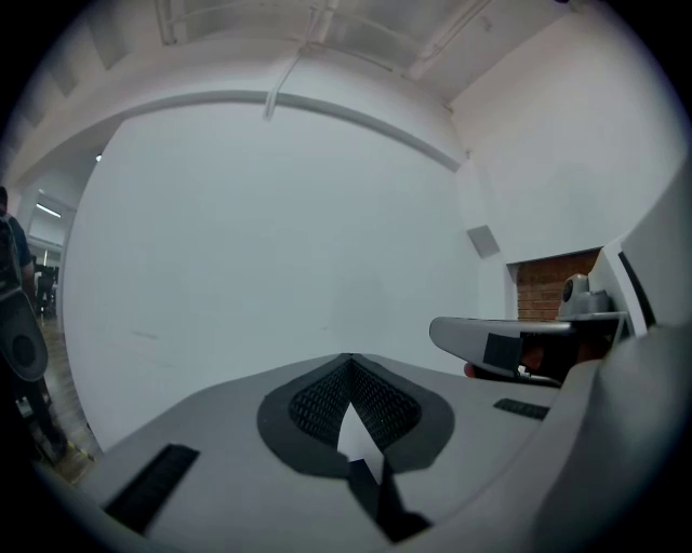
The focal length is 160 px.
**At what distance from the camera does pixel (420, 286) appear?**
The estimated depth of pixel (420, 286) from the camera is 0.681 metres.

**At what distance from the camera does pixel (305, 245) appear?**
The estimated depth of pixel (305, 245) from the camera is 0.528 metres.

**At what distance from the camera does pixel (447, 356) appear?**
The estimated depth of pixel (447, 356) from the camera is 0.706 metres.

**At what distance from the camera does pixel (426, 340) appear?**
The estimated depth of pixel (426, 340) from the camera is 0.667 metres.

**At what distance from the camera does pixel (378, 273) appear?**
The estimated depth of pixel (378, 273) from the camera is 0.614 metres.

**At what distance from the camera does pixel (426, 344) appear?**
The estimated depth of pixel (426, 344) from the camera is 0.666 metres.

